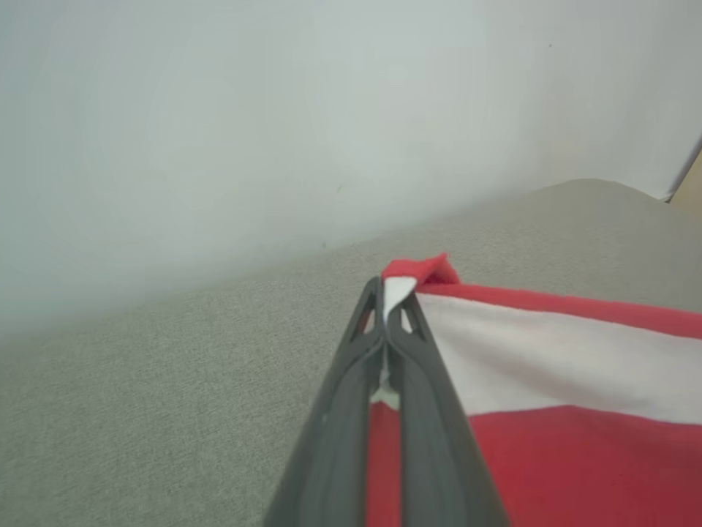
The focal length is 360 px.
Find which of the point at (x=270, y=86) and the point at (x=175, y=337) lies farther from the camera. the point at (x=270, y=86)
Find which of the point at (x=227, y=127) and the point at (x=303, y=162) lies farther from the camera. the point at (x=303, y=162)
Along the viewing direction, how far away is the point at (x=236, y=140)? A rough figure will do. 443 millimetres
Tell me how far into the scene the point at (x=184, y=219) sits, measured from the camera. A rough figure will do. 459 millimetres
